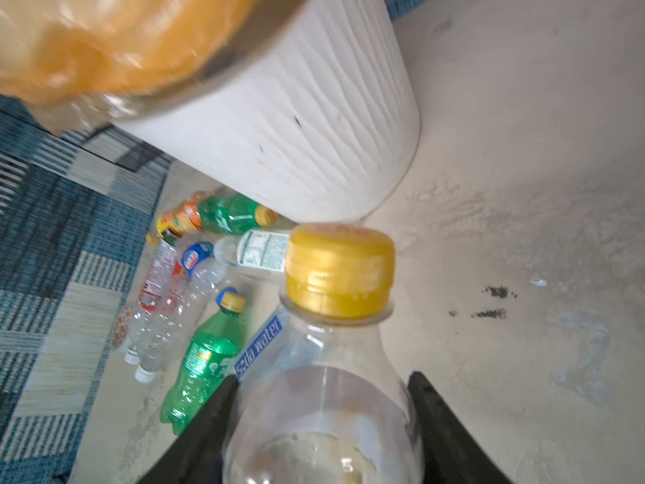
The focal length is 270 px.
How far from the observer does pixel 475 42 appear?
0.31 meters

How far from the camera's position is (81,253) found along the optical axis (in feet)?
2.10

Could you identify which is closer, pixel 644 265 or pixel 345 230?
pixel 345 230

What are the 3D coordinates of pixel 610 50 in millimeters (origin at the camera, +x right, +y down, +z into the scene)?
(248, -155, 234)

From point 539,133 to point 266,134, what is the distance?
24.1 cm

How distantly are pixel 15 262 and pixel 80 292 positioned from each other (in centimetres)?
12.3

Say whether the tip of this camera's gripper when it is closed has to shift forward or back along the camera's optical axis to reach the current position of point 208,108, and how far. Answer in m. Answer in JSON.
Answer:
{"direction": "forward", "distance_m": 0.073}

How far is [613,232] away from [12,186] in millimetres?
937

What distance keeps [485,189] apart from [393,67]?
13.4cm

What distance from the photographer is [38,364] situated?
564 millimetres

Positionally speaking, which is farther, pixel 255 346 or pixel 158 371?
pixel 158 371

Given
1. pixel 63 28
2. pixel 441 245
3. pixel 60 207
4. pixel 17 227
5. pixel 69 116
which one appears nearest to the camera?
pixel 63 28

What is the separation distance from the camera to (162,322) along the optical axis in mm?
404

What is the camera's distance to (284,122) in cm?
19.3

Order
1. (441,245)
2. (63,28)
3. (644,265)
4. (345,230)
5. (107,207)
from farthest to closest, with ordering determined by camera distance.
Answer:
(107,207), (441,245), (644,265), (63,28), (345,230)

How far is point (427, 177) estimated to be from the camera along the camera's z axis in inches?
11.55

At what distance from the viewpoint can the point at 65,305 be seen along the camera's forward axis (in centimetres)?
60.9

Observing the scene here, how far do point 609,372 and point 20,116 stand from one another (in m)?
0.99

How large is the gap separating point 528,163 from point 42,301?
871mm

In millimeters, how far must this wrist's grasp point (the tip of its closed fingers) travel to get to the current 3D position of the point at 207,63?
156

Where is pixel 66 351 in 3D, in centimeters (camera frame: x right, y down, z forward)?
(-56.5, 22.5, 60.0)

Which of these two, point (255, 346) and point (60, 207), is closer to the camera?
point (255, 346)

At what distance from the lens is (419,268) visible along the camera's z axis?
26.6 cm

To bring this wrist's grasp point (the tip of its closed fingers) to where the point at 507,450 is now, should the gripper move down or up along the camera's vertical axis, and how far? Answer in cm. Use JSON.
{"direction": "down", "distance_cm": 8.5}

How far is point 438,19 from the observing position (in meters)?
0.36

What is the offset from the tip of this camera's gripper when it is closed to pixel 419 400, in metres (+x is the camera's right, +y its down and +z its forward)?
(0.032, -0.003, -0.009)

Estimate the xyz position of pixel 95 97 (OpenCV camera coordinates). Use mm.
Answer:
(-123, -74, 147)
